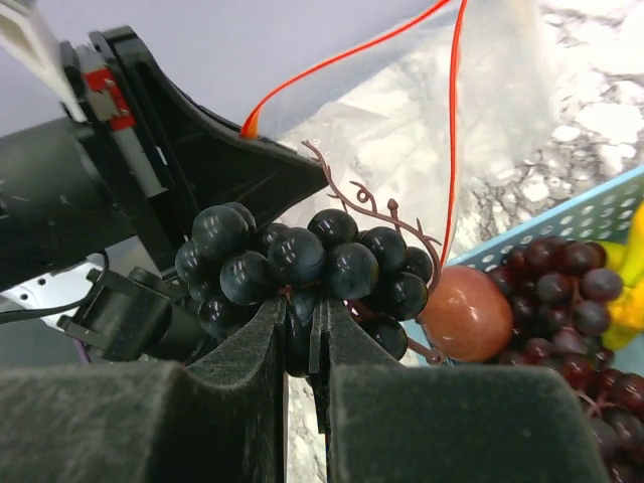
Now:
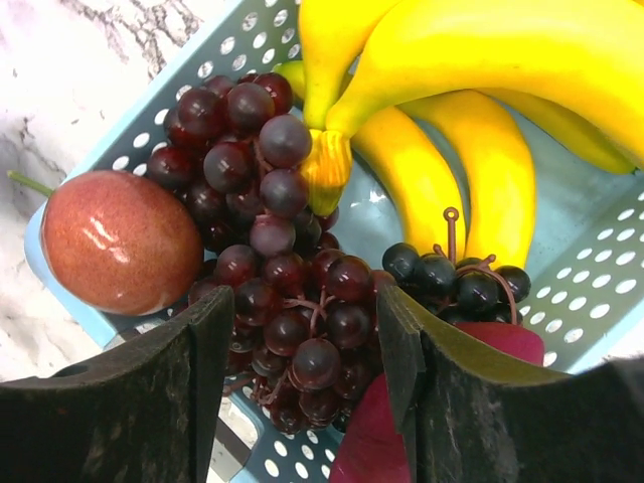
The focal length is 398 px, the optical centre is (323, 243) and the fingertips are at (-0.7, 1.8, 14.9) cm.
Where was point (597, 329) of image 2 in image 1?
out of view
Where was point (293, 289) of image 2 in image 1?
[581, 382]
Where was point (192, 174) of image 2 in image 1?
[514, 289]
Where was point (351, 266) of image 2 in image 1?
[638, 382]
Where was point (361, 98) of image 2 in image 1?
out of view
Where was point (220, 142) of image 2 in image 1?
[549, 273]
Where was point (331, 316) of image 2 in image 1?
[609, 415]
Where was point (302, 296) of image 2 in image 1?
[583, 392]
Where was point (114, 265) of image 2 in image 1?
[466, 318]
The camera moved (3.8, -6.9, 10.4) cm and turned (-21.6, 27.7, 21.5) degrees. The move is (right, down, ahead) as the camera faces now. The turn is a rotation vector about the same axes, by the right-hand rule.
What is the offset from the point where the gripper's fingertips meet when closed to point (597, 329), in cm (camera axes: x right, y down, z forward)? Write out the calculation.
Match in image 1: out of view, so can't triangulate
Depth: about 15.9 cm
Right of the camera: about 11.1 cm
Down from the camera: about 3.5 cm
Offset = (right, down, depth) - fingertips = (11.1, 3.5, 15.9) - (-0.7, 1.8, 14.9) = (11.8, 1.7, 1.0) cm
Between the fingers? no
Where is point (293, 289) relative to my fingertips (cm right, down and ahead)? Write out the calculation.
Match in image 1: (581, 382)
Lens distortion: small
With the camera's turn undone = (581, 382) rotated by (21.6, -27.7, -21.5) degrees = (359, 166)
Shift in y = 166 - 289 = -123 px
Pixels from centre = 166 - 243 = -77 px
Depth = (focal length * move down - pixels from centre * move ahead) / shift = (398 * (-6.9) - (-77) * 10.4) / (-123) = (-2746.2 - (-800.8)) / (-123) = -1945.4 / (-123) = 15.8 cm
Right of the camera = (x - centre x) * depth / focal length = (293 - 323) * 15.8 / 398 = -1.2 cm
Down from the camera = (y - centre y) * depth / focal length = (289 - 243) * 15.8 / 398 = 1.8 cm
Offset = (right, down, depth) - fingertips = (-1.2, 1.8, 15.8) - (-0.7, 1.8, 14.9) = (-0.5, 0.0, 0.9) cm
Between the fingers? maybe
